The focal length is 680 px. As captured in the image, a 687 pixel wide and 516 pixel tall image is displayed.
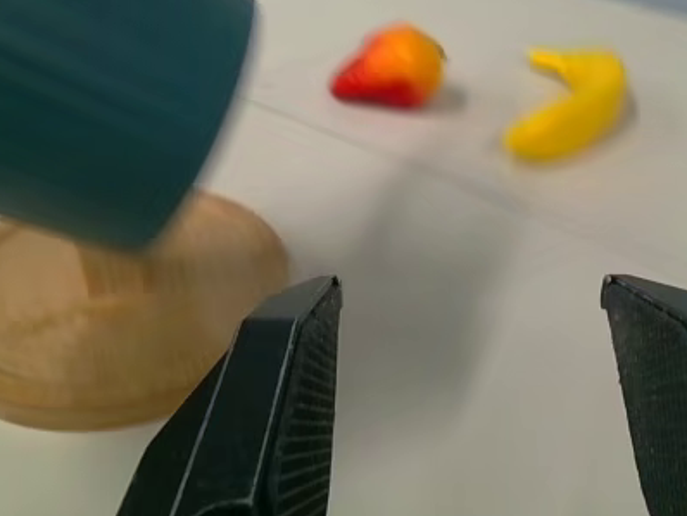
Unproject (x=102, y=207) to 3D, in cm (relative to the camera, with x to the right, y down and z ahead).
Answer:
(-5.8, -1.2, 17.0)

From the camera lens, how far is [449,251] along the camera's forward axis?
318mm

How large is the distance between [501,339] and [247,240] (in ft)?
0.385

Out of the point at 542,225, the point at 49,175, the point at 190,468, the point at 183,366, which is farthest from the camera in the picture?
the point at 542,225

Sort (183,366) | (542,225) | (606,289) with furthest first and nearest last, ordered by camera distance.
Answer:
(542,225) > (183,366) > (606,289)

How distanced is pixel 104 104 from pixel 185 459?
11.3 centimetres

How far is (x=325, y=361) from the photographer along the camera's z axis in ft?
0.284

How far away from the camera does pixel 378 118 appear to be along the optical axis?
1.388ft

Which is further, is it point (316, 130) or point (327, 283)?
point (316, 130)

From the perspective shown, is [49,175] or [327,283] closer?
[327,283]

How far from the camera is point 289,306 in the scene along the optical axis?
0.272 ft

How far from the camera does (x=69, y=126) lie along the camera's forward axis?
155mm

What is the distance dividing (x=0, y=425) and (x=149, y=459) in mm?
207

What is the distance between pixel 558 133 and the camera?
1.233 feet

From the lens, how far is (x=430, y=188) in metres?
0.363

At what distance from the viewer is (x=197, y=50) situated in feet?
0.545

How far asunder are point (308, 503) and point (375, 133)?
351mm

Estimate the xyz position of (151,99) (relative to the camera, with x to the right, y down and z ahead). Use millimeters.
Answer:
(-44, -37, 162)

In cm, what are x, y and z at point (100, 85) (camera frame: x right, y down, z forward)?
(-5.3, -3.8, 15.5)

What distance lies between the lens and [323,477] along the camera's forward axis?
0.079 meters

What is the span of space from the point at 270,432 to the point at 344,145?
0.340 metres

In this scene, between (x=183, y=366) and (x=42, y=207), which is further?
(x=183, y=366)

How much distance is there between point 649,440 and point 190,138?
127 mm
